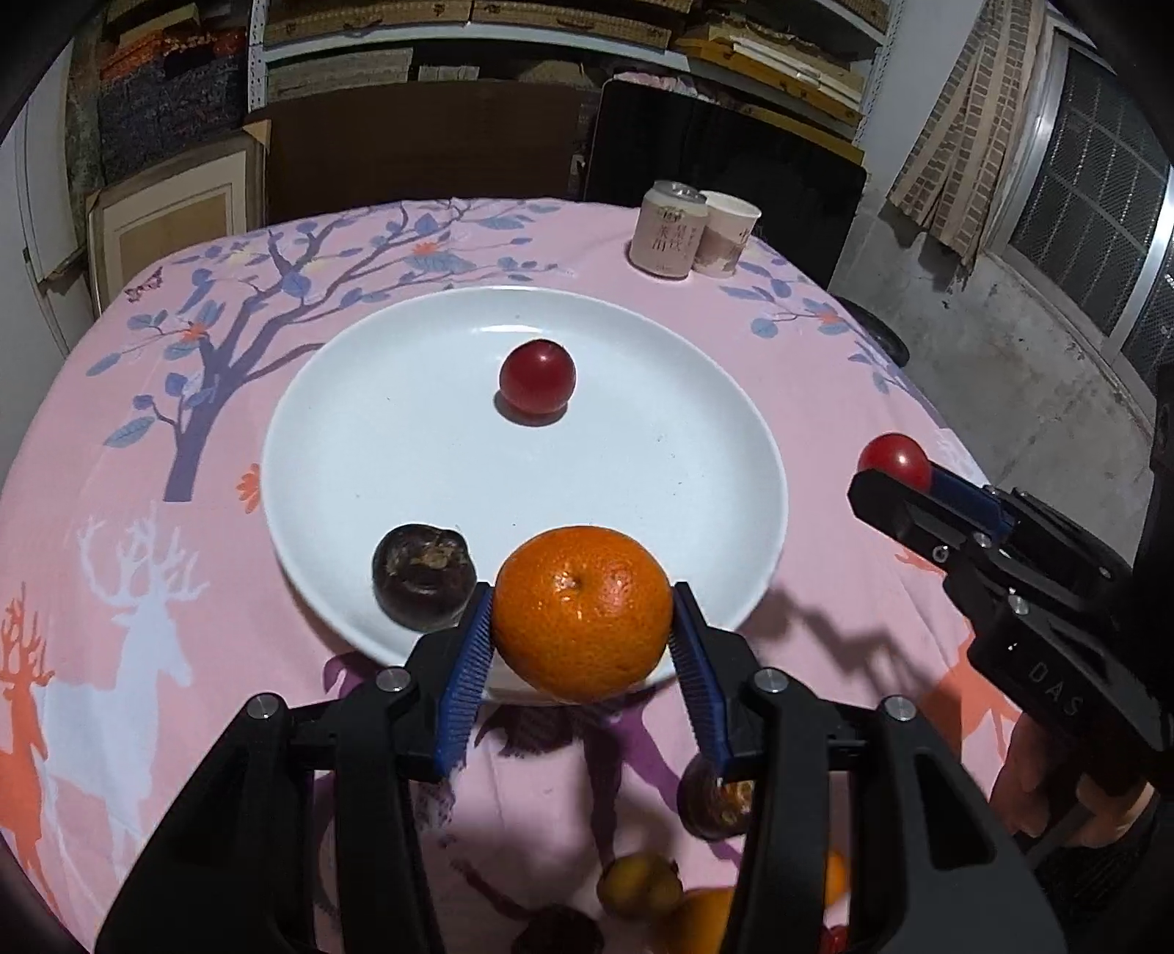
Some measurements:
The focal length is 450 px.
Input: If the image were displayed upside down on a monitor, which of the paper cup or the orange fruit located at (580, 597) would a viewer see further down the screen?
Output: the paper cup
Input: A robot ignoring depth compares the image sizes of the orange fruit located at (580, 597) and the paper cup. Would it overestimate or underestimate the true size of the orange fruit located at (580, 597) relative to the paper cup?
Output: overestimate
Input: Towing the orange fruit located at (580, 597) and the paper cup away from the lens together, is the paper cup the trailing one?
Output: no
